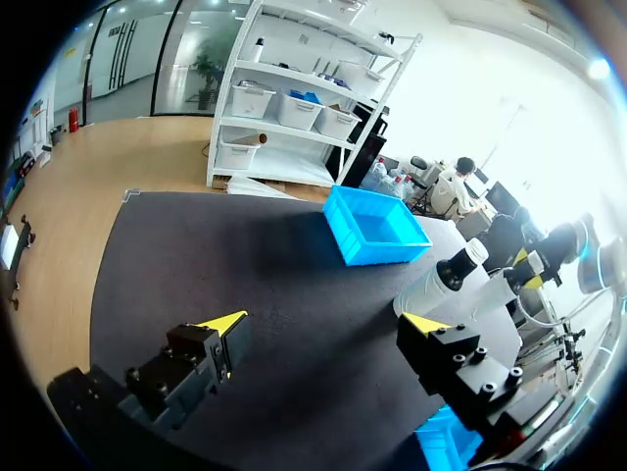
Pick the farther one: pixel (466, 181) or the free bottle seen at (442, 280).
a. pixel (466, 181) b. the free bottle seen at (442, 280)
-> a
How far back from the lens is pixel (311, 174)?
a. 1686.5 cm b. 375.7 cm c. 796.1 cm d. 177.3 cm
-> d
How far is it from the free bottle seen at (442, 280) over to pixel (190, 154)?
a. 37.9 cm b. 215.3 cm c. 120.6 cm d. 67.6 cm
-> b
